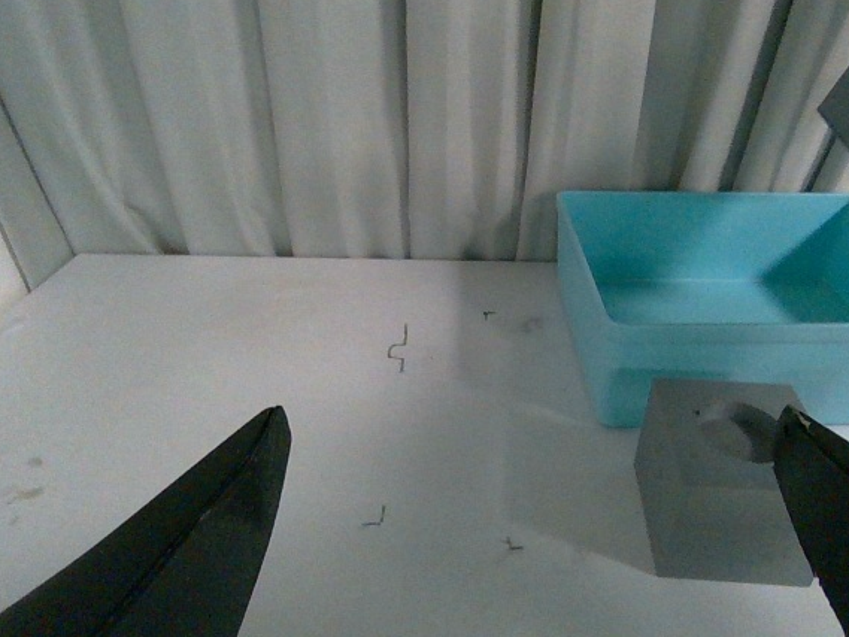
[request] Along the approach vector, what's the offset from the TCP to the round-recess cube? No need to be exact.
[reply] about 0.14 m
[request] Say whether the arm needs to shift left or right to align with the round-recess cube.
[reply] right
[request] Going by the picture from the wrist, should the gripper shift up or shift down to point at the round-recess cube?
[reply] down
